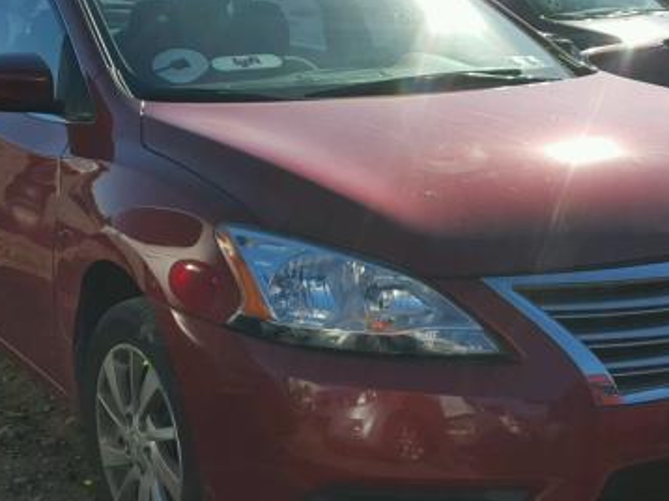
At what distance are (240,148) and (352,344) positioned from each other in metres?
0.61

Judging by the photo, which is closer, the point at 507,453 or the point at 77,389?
the point at 507,453

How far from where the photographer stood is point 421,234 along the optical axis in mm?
2404

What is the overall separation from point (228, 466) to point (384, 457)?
36 cm

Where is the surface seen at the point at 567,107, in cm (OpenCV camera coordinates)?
(64, -39, 321)

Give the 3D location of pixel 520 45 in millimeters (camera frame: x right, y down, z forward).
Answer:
(622, -684, 3930)

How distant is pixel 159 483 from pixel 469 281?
963mm

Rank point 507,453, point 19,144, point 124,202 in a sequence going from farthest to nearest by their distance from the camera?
point 19,144 → point 124,202 → point 507,453

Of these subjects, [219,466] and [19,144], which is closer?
[219,466]

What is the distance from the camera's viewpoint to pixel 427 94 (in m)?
3.32

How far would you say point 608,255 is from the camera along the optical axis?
7.88 ft

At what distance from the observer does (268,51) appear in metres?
3.47

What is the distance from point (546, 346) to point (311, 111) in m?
1.04

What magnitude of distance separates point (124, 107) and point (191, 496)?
1021mm

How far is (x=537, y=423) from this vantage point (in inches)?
91.0

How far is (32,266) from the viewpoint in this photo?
3393mm

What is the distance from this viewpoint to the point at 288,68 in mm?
3409

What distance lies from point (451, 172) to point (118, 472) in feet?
3.83

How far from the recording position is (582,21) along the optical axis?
9115 millimetres

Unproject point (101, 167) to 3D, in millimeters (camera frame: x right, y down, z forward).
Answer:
(-589, -211, 3011)

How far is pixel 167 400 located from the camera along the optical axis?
2678 mm

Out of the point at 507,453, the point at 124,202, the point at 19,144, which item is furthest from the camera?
the point at 19,144
